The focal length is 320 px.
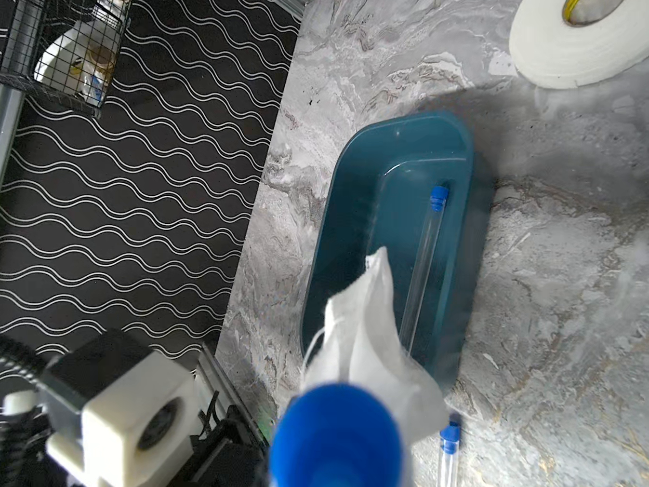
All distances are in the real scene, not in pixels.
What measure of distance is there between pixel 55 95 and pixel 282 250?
35.6cm

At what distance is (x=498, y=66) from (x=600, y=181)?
14.1cm

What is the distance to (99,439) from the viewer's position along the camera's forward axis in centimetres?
10.9

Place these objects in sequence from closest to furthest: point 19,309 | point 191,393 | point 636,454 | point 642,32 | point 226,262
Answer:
1. point 191,393
2. point 636,454
3. point 642,32
4. point 19,309
5. point 226,262

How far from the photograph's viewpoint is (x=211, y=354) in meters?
0.686

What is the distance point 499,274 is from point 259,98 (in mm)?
610

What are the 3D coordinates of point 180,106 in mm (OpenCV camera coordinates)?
(-271, -243, 618)

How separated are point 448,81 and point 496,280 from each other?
0.667 ft

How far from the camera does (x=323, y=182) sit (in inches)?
19.09

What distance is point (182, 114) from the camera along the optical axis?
2.043ft

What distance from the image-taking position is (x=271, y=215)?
1.962 ft

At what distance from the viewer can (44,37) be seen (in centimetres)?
47.4

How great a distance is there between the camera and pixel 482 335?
0.264 meters

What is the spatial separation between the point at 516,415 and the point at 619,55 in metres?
0.251

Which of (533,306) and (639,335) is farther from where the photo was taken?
(533,306)

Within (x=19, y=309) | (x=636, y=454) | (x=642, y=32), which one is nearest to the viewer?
(x=636, y=454)

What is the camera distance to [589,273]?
0.214m

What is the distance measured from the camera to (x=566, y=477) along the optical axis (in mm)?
207

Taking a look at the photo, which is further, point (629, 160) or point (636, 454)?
point (629, 160)

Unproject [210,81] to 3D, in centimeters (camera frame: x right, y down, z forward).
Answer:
(-22.4, -29.8, 63.8)

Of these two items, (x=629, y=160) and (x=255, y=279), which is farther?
(x=255, y=279)

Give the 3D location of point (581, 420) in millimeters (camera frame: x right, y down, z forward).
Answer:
(167, 106, 205)

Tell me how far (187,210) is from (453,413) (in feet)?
1.892
